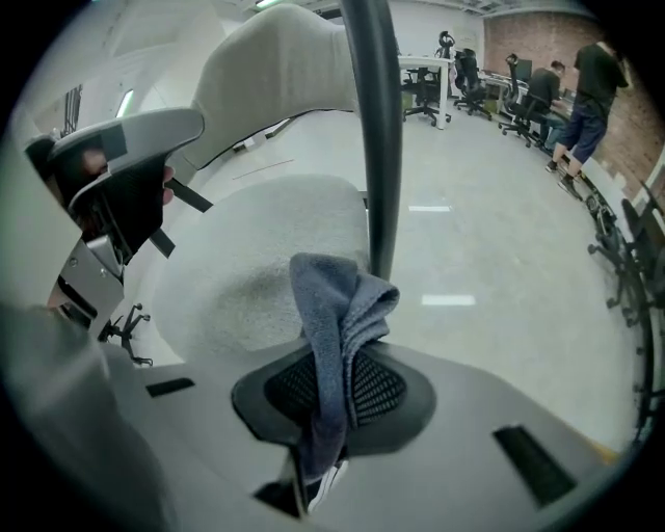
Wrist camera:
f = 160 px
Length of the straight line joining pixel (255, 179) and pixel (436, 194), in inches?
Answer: The distance is about 60.7 in.
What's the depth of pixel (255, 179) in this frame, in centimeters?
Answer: The depth is 132.3 cm.
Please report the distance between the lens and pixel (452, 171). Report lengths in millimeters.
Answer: 829 mm.
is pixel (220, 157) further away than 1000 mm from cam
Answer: Yes.
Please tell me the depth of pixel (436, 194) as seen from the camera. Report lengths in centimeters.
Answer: Pixel (436, 194) sits about 76.4 cm away.
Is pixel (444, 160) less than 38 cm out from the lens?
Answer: No.
